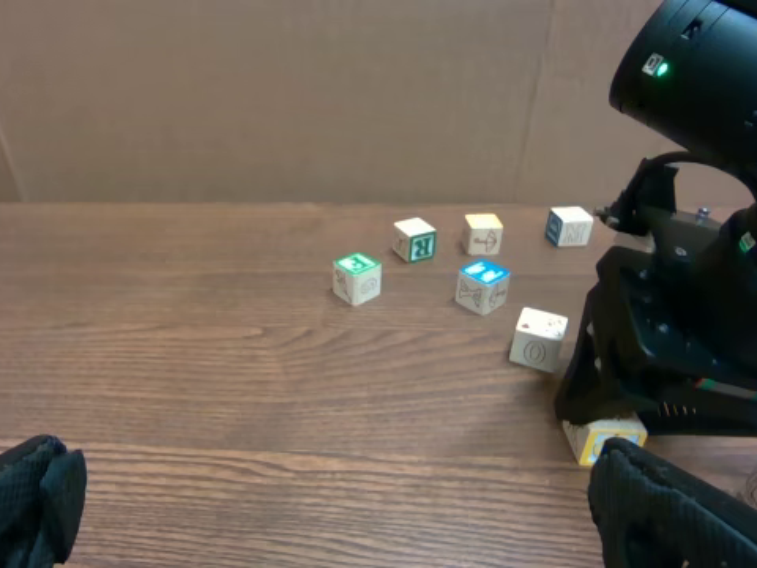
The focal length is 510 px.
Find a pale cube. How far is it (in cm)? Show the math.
Position in the image: (540, 333)
Endpoints: (531, 366), (545, 313)
Apparent span = √((545 − 531)² + (366 − 313)²) = 55 px
Physical span ≈ 3.8 cm
Distance = focal length × physical span / apparent span = 510 × 3.8 / 55 = 35.2 cm
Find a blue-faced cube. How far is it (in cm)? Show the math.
Position in the image: (483, 278)
Endpoints: (457, 283), (507, 291)
Apparent span = √((507 − 457)² + (291 − 283)²) = 51 px
Physical span ≈ 3.9 cm
Distance = focal length × physical span / apparent span = 510 × 3.9 / 51 = 39.0 cm
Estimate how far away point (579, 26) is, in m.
0.501
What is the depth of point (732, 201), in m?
0.576
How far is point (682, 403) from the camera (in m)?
0.218
